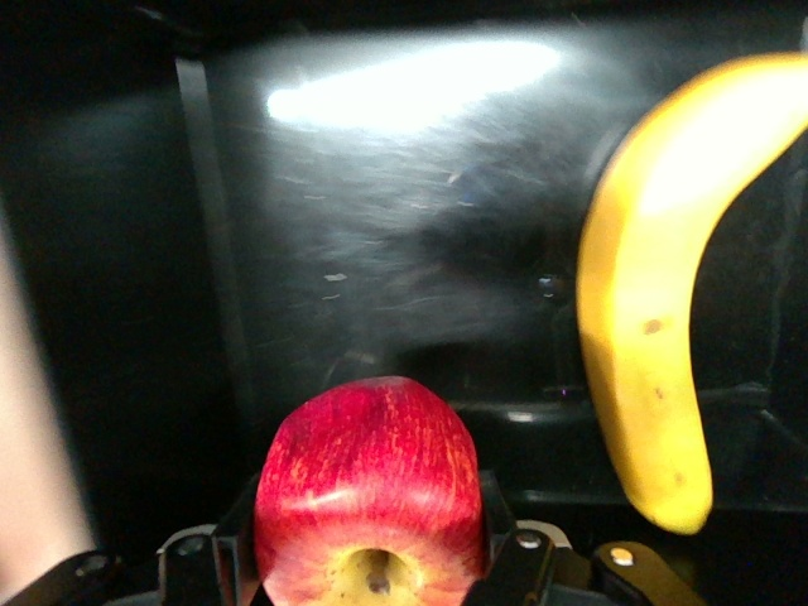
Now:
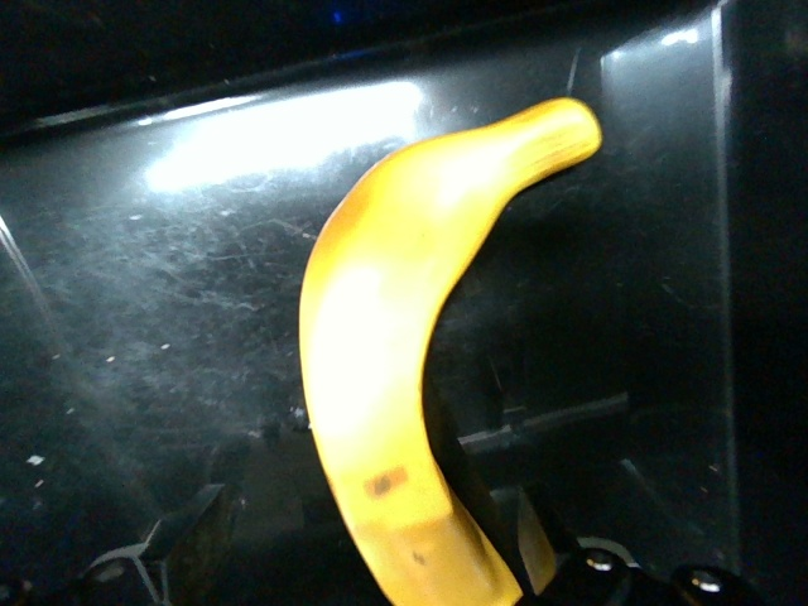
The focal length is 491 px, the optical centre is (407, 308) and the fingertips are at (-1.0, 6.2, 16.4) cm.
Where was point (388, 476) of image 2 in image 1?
[659, 322]
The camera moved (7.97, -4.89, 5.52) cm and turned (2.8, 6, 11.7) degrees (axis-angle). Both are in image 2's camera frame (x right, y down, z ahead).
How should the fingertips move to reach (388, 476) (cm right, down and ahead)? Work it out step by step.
Match in image 1: (659, 322)
Lens distortion: small
Corrected for the turn = (659, 322) rotated by (-2.8, -6, -11.7) degrees = (598, 301)
Parallax in x = 598 - 388 = 210 px
Pixels from centre = 598 - 407 = 191 px
Depth = (focal length · move right - pixels from centre · move ahead) / parallax = (491 · 7.97 - 191 · 5.52) / 210 = (3913.27 - 1054.32) / 210 = 2858.95 / 210 = 13.6 cm
Right of the camera = (x - centre x) · depth / focal length = (388 - 407) · 13.6 / 491 = -0.5 cm
Down from the camera = (y - centre y) · depth / focal length = (476 - 308) · 13.6 / 491 = 4.7 cm
From the fingertips = (right, down, depth) - fingertips = (-0.5, 4.7, 13.6) - (-1.0, 6.2, 16.4) = (0.5, -1.5, -2.8) cm
Is that point where the fingertips would close? maybe
